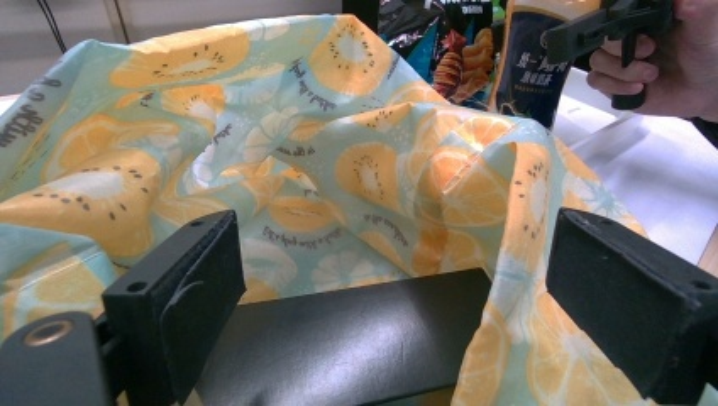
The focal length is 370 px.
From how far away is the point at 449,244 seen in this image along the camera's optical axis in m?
0.184

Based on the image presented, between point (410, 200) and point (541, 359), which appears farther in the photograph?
point (410, 200)

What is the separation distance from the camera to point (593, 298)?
7.6 cm

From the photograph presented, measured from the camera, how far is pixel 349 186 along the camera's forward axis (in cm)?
20.9

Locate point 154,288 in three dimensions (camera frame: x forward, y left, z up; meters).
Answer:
(0.061, 0.034, -0.014)

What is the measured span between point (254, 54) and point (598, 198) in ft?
0.553

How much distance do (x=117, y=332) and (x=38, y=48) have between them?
58.54 inches

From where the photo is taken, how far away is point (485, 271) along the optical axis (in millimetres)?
173

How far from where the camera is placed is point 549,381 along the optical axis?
121 millimetres

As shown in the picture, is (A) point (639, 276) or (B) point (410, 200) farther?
(B) point (410, 200)

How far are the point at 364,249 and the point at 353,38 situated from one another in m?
0.127

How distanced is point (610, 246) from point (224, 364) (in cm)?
12.4

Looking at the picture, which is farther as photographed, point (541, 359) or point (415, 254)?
point (415, 254)

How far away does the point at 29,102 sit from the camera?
0.366 ft

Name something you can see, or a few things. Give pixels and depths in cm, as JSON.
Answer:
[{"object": "cloth bag", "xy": [339, 170], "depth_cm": 20.5}]

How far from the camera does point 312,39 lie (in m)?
0.184

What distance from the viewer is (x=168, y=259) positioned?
0.070 meters

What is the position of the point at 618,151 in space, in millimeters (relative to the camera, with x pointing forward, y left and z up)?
(397, -283, 57)
